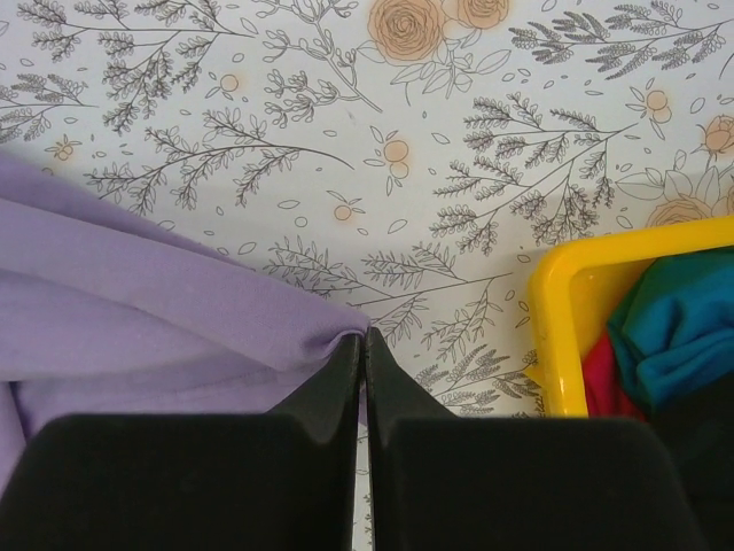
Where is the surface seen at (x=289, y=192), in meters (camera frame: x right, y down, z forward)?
(-0.041, -0.046, 0.236)

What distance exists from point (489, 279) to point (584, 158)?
0.263ft

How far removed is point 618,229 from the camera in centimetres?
23.6

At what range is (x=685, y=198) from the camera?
0.770ft

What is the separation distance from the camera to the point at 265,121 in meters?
0.234

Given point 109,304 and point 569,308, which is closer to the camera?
point 569,308

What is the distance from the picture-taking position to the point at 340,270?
23.8cm

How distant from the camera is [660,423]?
177 mm

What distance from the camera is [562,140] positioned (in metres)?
0.234

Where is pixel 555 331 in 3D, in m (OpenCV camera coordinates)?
(0.074, 0.020, 0.177)

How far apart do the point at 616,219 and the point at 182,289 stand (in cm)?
22.0

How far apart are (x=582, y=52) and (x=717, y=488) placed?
20.9 centimetres

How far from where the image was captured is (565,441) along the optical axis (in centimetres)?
3.3

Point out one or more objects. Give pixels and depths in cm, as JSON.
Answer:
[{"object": "cloth", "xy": [138, 299], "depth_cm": 20.3}, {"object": "bright blue t-shirt", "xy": [677, 334], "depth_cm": 19.0}]

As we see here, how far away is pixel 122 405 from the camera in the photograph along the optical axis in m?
0.224

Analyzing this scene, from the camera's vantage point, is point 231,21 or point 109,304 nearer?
point 109,304

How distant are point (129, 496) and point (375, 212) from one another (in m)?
0.213

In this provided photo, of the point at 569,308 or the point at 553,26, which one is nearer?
the point at 569,308
